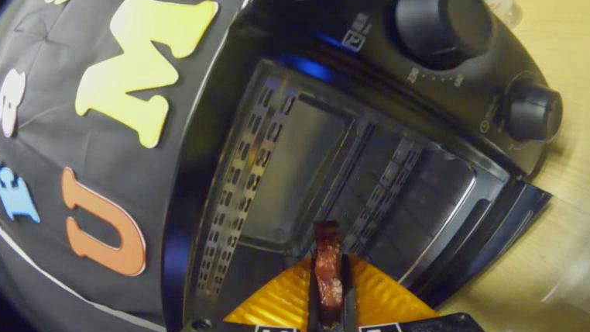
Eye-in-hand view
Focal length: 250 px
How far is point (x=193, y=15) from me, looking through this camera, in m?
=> Estimated at 0.377m.
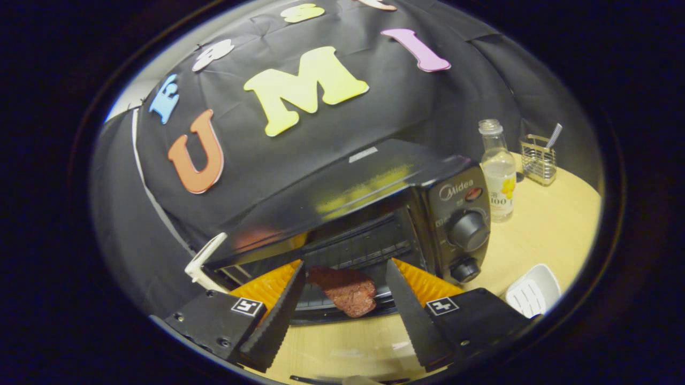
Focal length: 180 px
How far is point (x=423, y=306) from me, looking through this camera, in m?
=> Estimated at 0.069m.
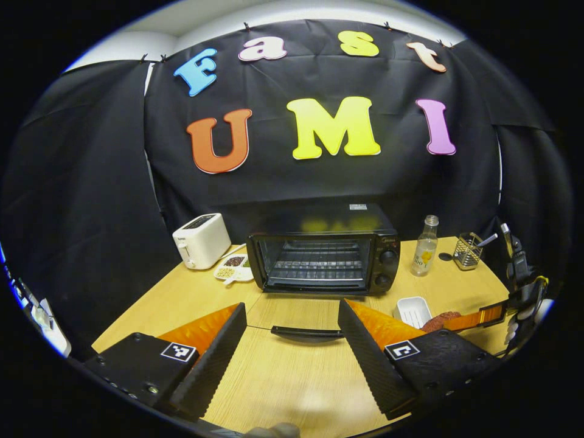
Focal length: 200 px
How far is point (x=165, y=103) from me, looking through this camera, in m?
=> Estimated at 0.613m.
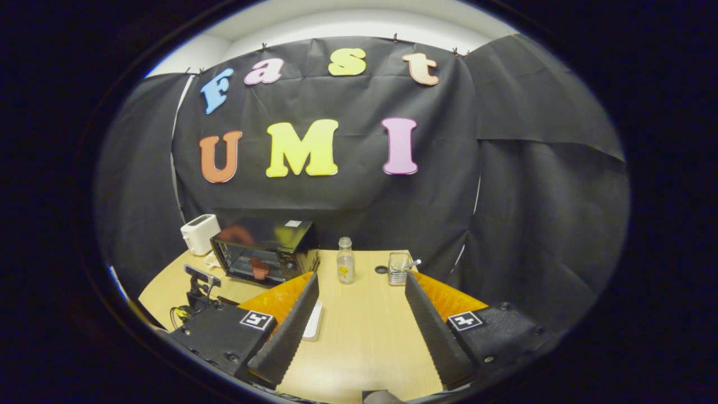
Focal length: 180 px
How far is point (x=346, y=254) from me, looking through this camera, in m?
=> Estimated at 0.540m.
